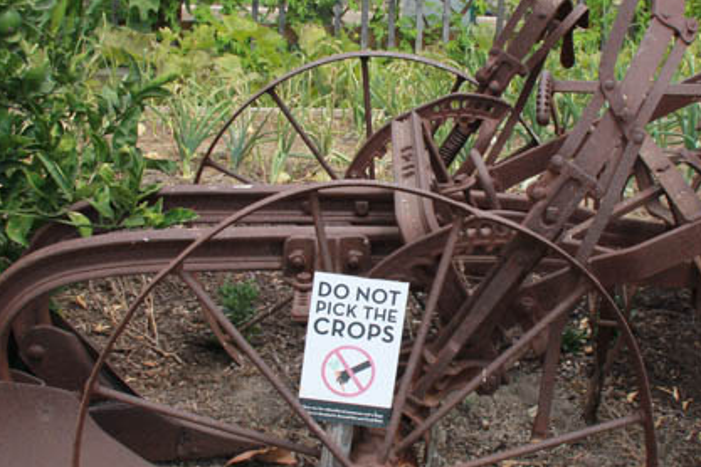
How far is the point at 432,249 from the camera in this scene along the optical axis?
93.8 inches

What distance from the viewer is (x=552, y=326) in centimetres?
241

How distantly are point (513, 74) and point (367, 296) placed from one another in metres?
1.04

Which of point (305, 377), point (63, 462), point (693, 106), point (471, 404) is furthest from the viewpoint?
point (693, 106)

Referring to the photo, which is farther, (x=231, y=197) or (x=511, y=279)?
(x=231, y=197)

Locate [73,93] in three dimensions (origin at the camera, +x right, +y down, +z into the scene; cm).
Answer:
(-68, -34, 291)

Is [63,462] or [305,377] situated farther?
[63,462]

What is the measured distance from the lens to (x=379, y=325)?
2.19 meters

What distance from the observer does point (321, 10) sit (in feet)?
23.9

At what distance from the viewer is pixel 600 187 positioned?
231 cm

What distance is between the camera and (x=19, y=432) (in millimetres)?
2689

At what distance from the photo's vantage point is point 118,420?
2.98 meters

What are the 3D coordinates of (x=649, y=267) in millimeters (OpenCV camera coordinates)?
(645, 75, 2491)

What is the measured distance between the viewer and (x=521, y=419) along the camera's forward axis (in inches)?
134

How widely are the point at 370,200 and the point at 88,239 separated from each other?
2.54ft

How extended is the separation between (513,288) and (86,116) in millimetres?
1240

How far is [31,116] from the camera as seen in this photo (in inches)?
111

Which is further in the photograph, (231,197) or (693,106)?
(693,106)

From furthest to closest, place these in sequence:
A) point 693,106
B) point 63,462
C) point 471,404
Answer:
point 693,106 → point 471,404 → point 63,462

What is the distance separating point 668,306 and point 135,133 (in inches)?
79.7

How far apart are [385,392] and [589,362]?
166cm

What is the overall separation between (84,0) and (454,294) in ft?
4.28

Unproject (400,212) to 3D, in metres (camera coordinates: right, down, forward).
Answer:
(0.11, -0.05, 2.56)
